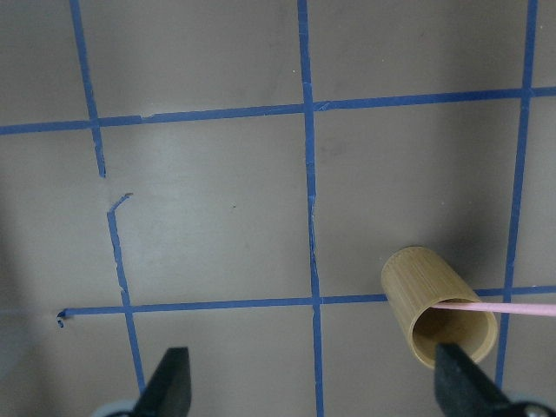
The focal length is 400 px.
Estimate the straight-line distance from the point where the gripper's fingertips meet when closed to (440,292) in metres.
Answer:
0.283

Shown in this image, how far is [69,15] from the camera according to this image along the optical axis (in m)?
0.430

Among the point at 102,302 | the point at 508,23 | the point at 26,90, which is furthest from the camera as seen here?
the point at 102,302

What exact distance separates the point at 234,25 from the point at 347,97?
14.3cm

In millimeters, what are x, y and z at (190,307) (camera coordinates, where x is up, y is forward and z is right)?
(-127, 518, -114)

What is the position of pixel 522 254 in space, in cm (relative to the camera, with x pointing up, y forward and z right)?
(-5.5, 48.5, 29.2)

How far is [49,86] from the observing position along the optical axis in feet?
1.478

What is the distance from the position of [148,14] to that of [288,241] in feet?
0.966

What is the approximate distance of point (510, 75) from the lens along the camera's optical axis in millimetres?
431

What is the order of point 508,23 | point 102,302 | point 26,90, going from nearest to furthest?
1. point 508,23
2. point 26,90
3. point 102,302

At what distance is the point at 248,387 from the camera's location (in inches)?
21.53

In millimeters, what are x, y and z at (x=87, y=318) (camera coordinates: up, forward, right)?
(-143, 527, -251)

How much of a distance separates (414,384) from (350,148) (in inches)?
12.90

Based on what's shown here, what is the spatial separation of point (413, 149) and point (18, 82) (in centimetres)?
44.9

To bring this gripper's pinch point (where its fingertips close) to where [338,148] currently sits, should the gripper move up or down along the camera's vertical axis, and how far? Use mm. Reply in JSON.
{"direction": "up", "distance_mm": 126}

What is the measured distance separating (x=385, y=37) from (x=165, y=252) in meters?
0.352

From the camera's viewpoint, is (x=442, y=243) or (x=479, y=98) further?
(x=442, y=243)

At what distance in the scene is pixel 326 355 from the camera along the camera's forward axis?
0.530m

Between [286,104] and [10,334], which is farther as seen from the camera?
[10,334]

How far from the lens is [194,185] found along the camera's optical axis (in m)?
0.475

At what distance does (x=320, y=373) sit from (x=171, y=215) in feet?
0.932

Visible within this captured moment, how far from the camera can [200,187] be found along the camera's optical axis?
47.5 centimetres

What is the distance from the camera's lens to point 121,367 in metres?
0.546

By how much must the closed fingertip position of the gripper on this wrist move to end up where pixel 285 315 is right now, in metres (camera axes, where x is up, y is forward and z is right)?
(-0.079, 0.356, -0.005)

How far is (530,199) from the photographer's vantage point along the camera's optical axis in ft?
1.530

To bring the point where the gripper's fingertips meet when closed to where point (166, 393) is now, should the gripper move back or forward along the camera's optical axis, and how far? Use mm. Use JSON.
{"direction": "back", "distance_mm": 45}
